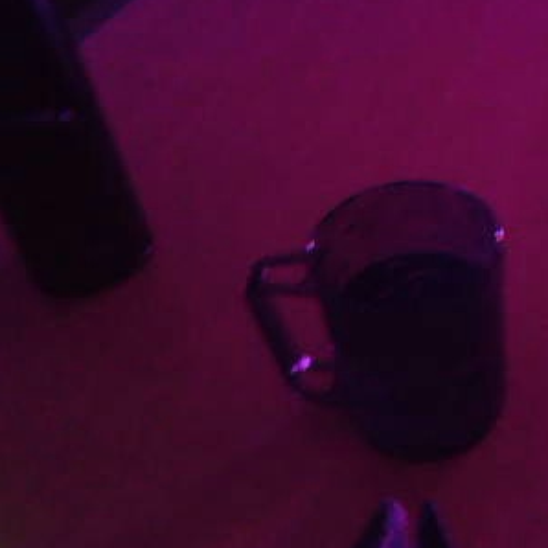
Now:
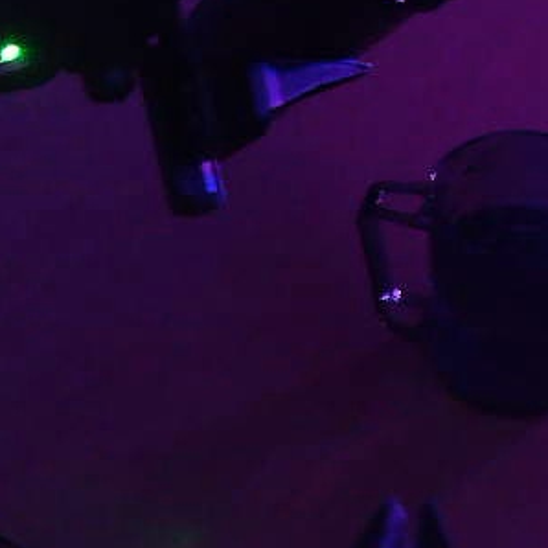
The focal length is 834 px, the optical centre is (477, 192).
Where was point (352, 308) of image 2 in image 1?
[267, 384]
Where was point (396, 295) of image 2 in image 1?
[304, 364]
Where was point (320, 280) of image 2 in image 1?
[232, 363]
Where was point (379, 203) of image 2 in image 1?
[265, 279]
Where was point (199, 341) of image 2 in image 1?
[117, 449]
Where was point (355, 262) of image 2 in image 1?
[265, 338]
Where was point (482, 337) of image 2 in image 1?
[389, 388]
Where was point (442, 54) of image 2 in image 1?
[324, 117]
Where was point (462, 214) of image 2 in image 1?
[352, 272]
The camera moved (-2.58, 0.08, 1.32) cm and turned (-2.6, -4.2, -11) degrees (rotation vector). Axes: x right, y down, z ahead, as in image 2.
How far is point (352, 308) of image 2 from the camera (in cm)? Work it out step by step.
Match in image 1: (267, 384)
Lens distortion: small
Without the rotation = (267, 384) rotated by (2.6, 4.2, 11) degrees = (304, 305)
Disparity in x = 304 - 352 = -48 px
Pixels from centre = 304 - 477 = -173 px
Depth = (focal length * move right - pixels from centre * move ahead) / disparity = (834 * (-2.58) - (-173) * 1.32) / (-48) = (-2151.72 - (-228.36)) / (-48) = -1923.36 / (-48) = 40.1 cm
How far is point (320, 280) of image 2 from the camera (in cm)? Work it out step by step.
Match in image 1: (232, 363)
Lens distortion: small
Without the rotation = (232, 363) rotated by (2.6, 4.2, 11) degrees = (275, 279)
Disparity in x = 275 - 320 = -45 px
Pixels from centre = 275 - 477 = -202 px
Depth = (focal length * move right - pixels from centre * move ahead) / disparity = (834 * (-2.58) - (-202) * 1.32) / (-45) = (-2151.72 - (-266.64)) / (-45) = -1885.08 / (-45) = 41.9 cm
